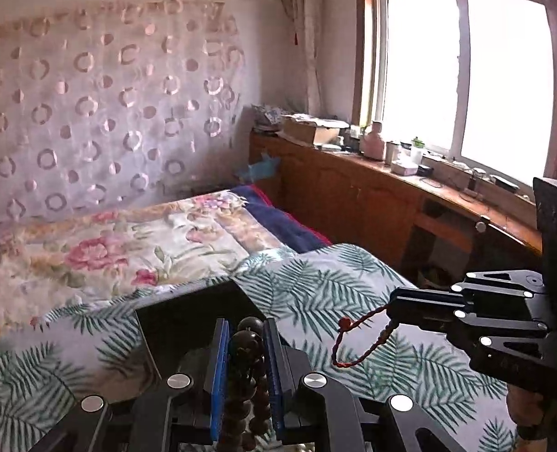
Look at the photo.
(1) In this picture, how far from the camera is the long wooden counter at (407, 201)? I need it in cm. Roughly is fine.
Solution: 132cm.
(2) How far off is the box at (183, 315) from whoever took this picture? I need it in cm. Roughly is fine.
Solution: 30cm.
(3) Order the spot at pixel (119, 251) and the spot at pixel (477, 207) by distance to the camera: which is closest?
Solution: The spot at pixel (119, 251).
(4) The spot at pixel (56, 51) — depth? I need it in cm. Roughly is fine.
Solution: 112cm.
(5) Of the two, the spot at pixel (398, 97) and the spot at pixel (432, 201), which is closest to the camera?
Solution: The spot at pixel (432, 201).
